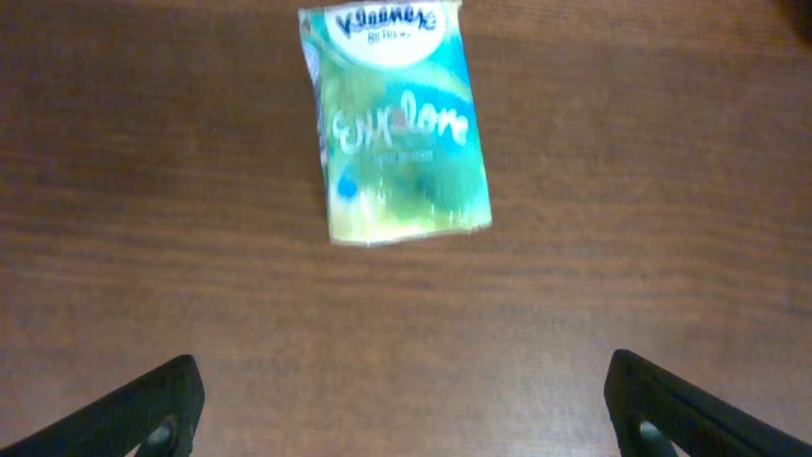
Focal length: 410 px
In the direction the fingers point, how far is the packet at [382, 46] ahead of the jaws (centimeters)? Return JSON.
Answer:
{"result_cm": 6.3}
